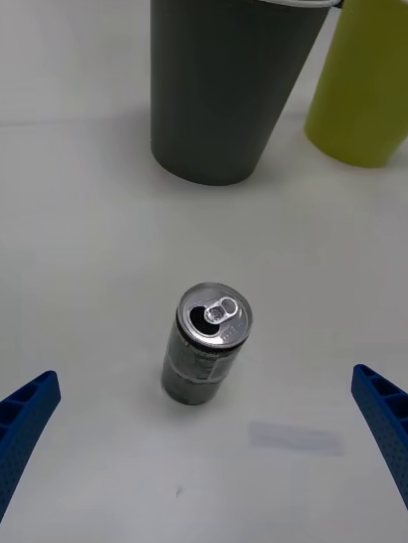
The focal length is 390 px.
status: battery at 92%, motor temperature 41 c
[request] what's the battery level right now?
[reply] 92%
[request] Estimate the distance between the camera and the point at [229, 44]. Measure in centimetres. Answer in JSON.
[reply] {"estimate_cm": 37.6}
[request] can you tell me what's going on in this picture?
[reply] an opened drink can stands on a white surface between two blue gripper fingers, with a dark grey container and a yellow-green one behind it.
[request] Does the can near [207, 344] fall at a range of less than 10 cm from the camera? Answer in JSON.
[reply] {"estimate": false}
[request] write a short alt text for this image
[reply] opened drink can between blue gripper fingers
